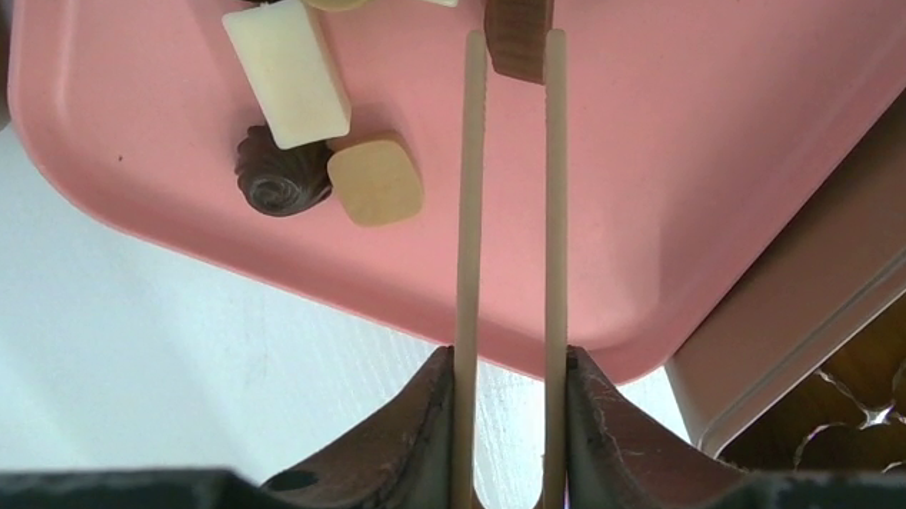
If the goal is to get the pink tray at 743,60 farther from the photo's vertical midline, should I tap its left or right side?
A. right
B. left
B
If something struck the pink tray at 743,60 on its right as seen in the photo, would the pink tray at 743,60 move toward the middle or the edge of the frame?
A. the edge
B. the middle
B
